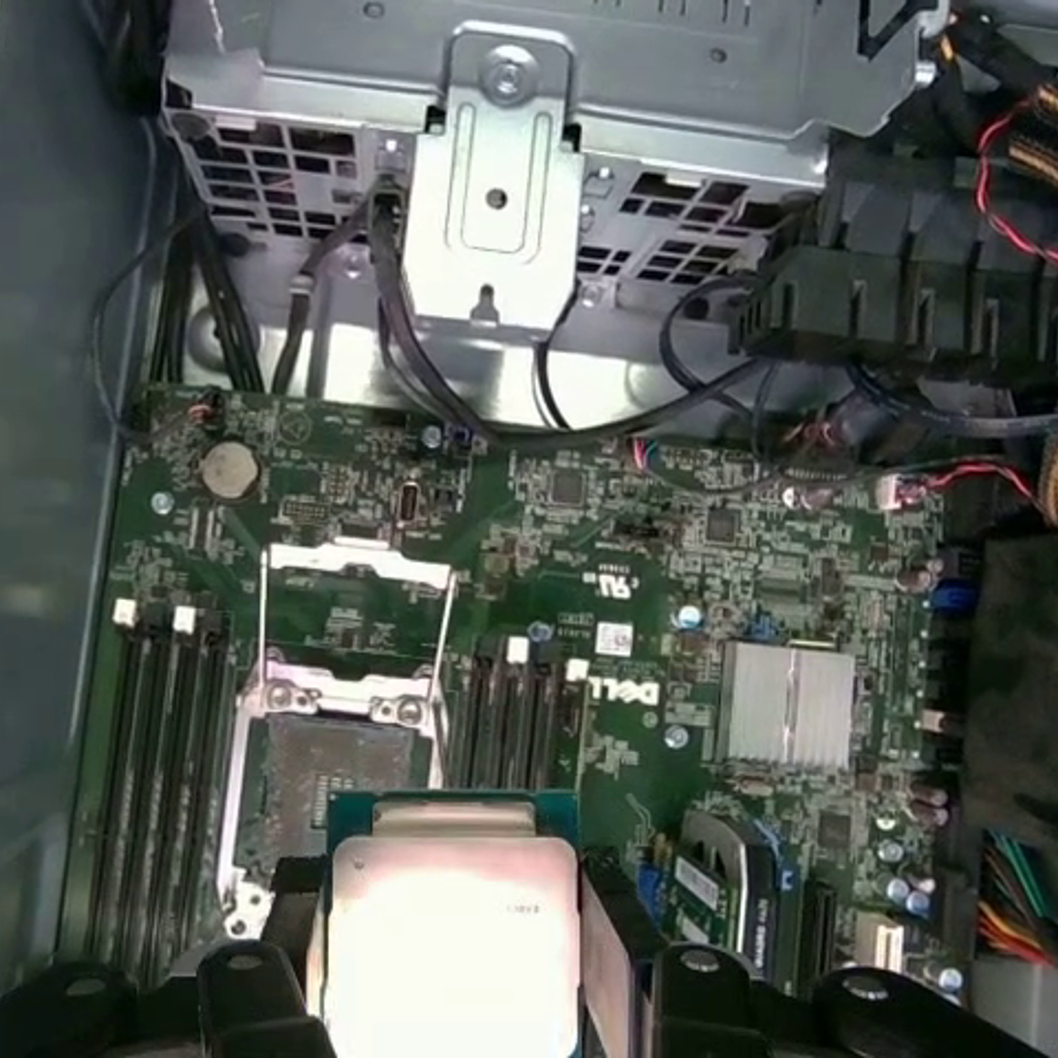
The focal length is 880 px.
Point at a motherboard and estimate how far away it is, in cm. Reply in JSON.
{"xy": [360, 596], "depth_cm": 31.7}
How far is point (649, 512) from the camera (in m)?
0.322
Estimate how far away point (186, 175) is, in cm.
32.0
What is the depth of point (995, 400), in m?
0.309
